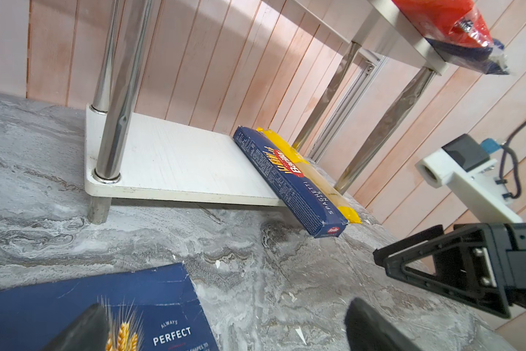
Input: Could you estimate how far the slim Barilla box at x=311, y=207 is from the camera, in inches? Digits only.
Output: 14.1
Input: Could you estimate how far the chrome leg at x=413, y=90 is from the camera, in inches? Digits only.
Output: 16.3
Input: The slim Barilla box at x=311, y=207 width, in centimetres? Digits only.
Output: 5.7
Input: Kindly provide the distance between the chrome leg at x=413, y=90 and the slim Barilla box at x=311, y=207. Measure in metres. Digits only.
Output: 0.269
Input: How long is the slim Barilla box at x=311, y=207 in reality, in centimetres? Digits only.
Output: 25.7
